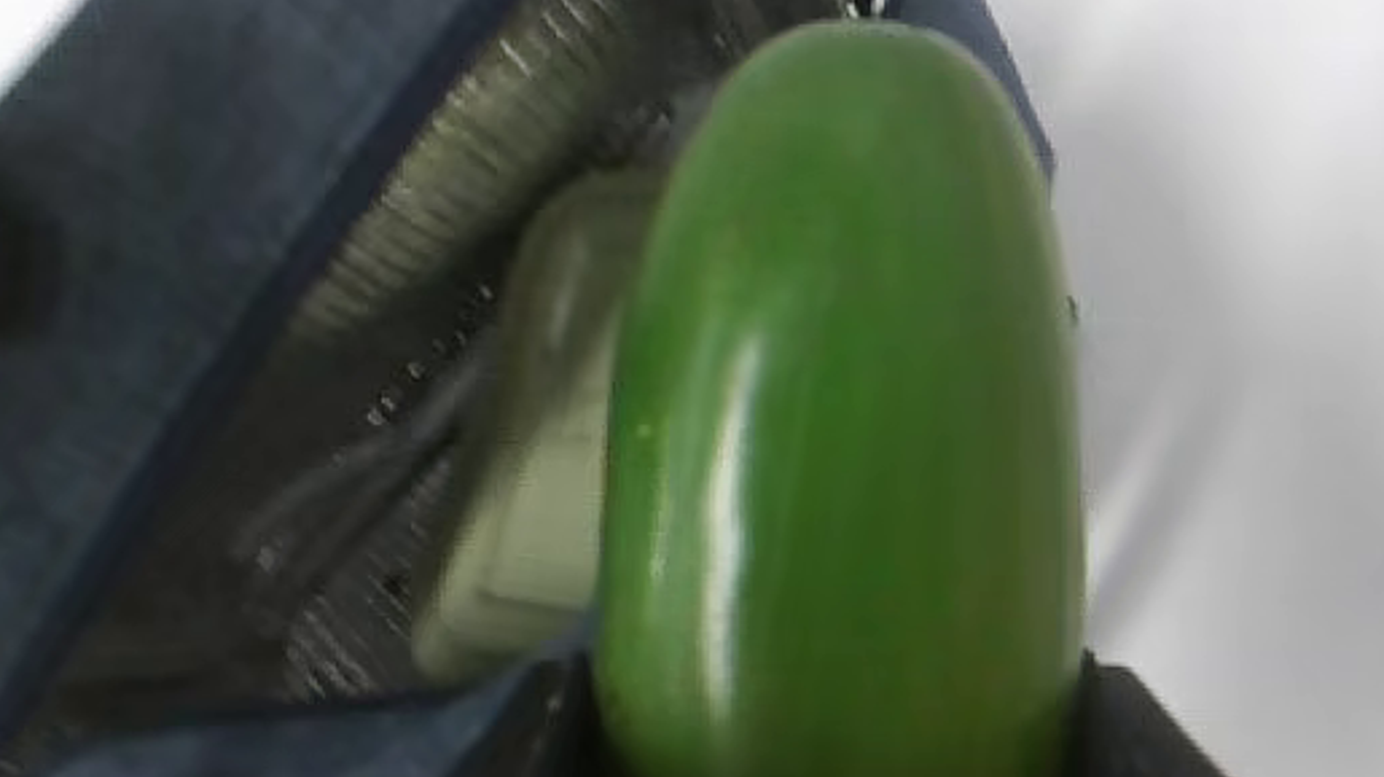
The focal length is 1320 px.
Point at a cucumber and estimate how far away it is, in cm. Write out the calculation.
Pixel: (845, 584)
Edges: (601, 587), (1082, 591)
Size in pixels = √((1082 - 601)² + (591 - 587)²) = 481 px
True size ≈ 3.9 cm
Depth = focal length · true size / size in pixels = 1320 · 3.9 / 481 = 10.7 cm
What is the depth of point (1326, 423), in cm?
32.4
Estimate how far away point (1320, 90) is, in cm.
35.1
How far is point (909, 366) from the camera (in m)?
0.10
